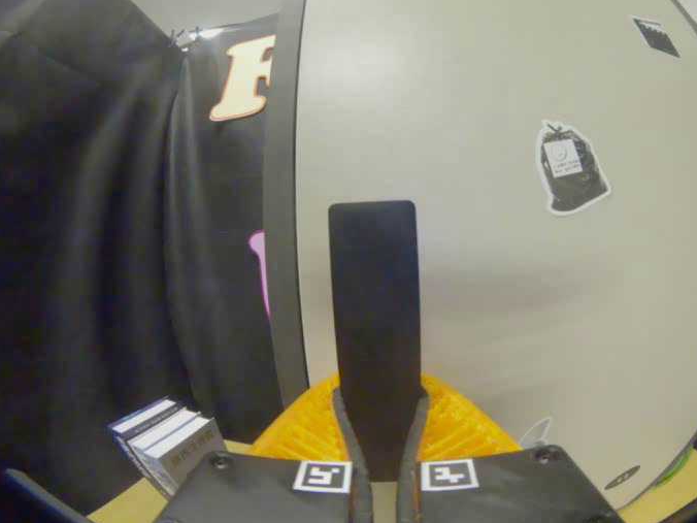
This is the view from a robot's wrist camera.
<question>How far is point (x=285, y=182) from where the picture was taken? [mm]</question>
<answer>Its depth is about 161 mm.</answer>
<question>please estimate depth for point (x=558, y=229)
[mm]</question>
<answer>Depth: 139 mm.</answer>
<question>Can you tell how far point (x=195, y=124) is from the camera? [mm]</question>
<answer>827 mm or so.</answer>
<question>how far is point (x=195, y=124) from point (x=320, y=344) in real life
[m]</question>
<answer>Best guess: 0.930 m.</answer>
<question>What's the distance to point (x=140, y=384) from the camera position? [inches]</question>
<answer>It's roughly 26.6 in from the lens.</answer>
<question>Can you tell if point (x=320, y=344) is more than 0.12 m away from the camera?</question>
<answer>Yes</answer>
